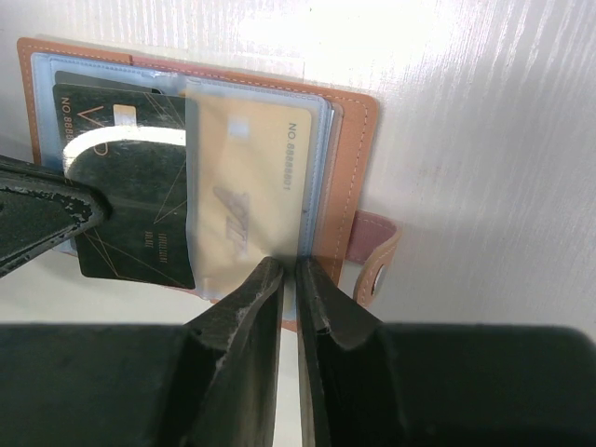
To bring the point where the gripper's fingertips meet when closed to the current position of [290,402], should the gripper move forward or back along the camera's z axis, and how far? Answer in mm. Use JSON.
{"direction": "forward", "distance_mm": 33}

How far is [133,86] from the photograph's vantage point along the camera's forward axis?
5.43 inches

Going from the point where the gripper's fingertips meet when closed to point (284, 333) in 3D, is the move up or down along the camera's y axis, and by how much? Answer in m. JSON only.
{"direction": "down", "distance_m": 0.034}

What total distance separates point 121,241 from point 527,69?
16.5 centimetres

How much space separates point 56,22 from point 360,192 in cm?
14.5

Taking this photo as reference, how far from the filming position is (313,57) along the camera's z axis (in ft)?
0.42

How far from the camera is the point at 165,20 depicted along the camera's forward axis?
0.446 ft

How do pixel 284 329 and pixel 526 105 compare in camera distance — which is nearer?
pixel 526 105

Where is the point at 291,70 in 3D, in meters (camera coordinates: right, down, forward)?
(-0.004, -0.055, 0.130)

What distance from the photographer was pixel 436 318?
0.15 m

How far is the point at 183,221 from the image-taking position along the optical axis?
5.92 inches

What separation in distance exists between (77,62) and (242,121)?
7.5 cm

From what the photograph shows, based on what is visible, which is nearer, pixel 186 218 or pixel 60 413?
pixel 60 413

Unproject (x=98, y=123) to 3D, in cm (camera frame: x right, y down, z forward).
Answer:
(-8.2, -3.9, 14.3)

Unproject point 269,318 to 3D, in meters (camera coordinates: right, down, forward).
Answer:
(-0.008, 0.025, 0.091)

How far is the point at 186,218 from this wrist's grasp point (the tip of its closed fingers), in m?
0.05

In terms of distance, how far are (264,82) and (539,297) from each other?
130 mm

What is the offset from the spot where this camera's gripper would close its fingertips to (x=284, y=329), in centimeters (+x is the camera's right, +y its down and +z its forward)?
(-0.5, 3.2, 1.9)

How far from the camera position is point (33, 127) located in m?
0.16

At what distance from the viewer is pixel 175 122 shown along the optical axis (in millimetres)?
136

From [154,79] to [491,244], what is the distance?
5.53 inches

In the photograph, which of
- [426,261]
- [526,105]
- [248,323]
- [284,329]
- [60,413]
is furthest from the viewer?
[284,329]

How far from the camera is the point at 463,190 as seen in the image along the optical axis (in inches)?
5.05

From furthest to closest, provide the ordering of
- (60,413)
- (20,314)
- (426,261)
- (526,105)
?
(20,314) > (426,261) > (526,105) > (60,413)

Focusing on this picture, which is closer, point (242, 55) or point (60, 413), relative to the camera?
point (60, 413)

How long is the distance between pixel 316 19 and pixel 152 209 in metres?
0.10

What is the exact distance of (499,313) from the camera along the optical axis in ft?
0.46
